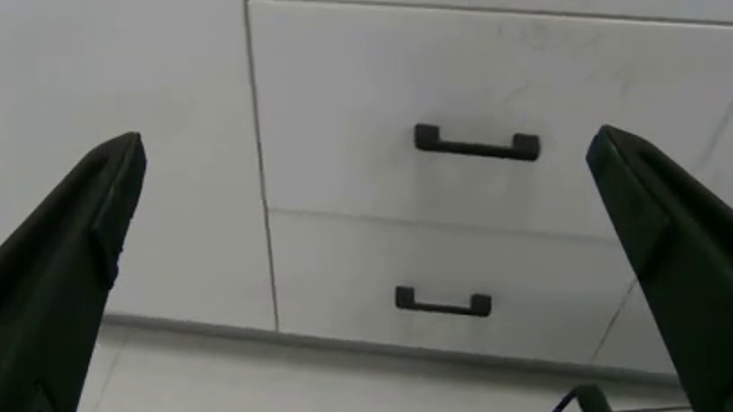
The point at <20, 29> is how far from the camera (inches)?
17.7 inches.
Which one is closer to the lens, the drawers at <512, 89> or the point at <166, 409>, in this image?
The drawers at <512, 89>.
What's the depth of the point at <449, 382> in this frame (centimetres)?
77.2 centimetres.
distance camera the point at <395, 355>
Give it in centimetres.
78.6 centimetres.
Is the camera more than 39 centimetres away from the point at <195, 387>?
Yep.
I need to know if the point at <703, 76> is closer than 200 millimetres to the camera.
Nope.
